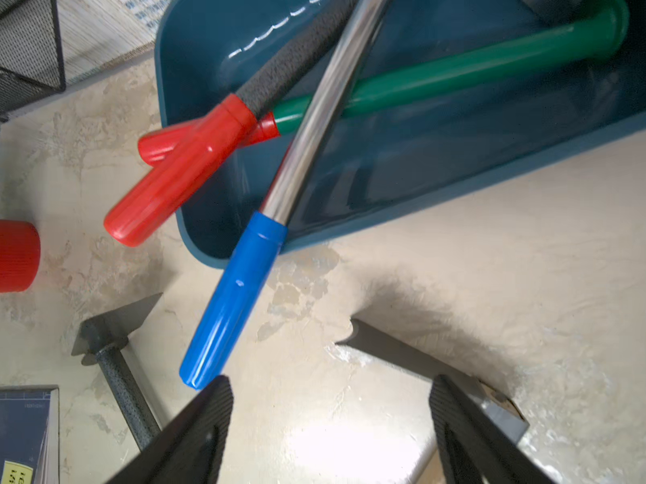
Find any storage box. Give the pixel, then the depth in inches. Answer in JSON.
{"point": [470, 184], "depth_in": 5.9}

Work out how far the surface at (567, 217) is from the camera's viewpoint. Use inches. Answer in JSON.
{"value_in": 7.6}

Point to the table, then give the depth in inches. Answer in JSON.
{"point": [556, 284], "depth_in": 7.6}

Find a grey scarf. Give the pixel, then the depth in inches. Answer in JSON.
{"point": null, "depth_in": null}

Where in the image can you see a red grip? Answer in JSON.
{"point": [174, 184]}

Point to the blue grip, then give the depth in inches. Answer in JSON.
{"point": [231, 301], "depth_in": 6.8}

